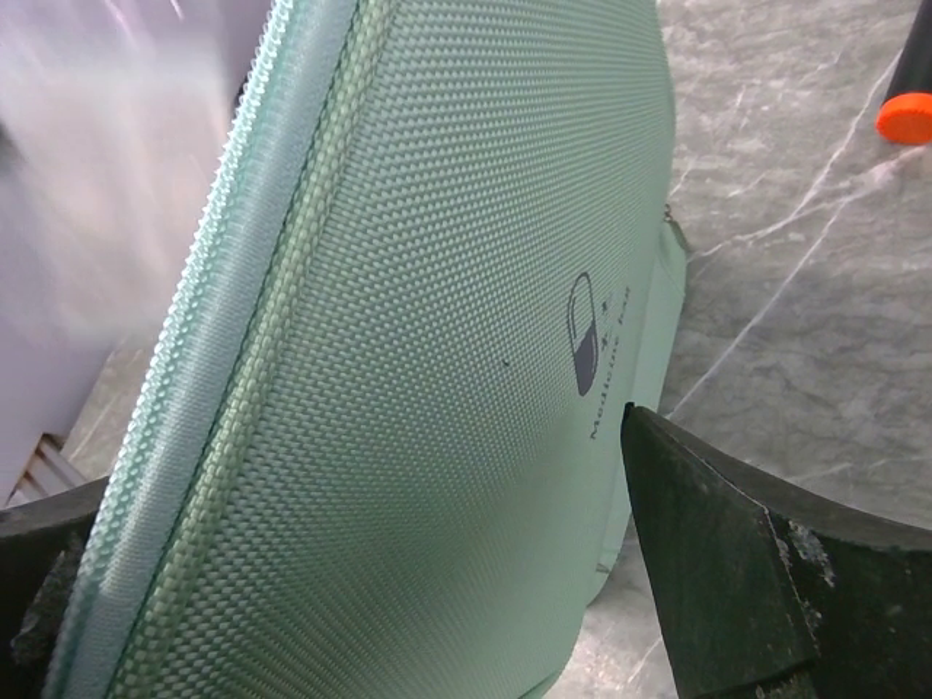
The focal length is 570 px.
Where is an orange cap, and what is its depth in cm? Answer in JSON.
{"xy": [905, 120], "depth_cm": 30.6}
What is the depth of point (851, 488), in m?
0.280
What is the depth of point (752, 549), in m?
0.079
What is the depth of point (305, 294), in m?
0.068
